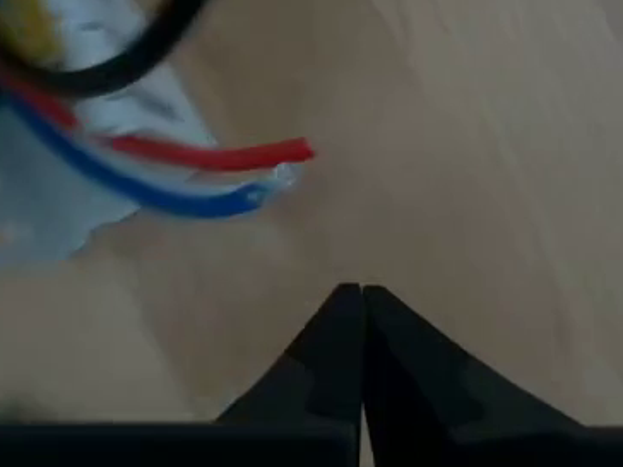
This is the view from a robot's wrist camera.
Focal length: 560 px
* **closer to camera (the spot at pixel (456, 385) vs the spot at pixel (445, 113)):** The spot at pixel (456, 385).
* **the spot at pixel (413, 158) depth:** 0.133 m.
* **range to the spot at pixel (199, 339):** 0.140 m.
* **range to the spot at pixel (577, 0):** 0.127 m.
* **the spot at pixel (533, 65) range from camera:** 0.128 m.
